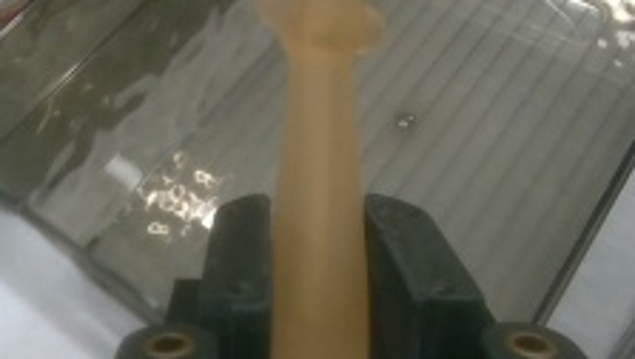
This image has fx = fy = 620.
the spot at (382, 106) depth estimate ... 10.6 inches
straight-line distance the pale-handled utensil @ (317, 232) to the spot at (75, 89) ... 5.6 inches
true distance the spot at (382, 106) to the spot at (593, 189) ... 3.5 inches
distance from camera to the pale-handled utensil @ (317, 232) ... 3.2 inches
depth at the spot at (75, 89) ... 7.7 inches
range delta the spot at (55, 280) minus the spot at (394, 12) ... -2.3 inches
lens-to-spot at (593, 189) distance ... 9.8 inches
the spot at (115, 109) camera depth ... 8.5 inches
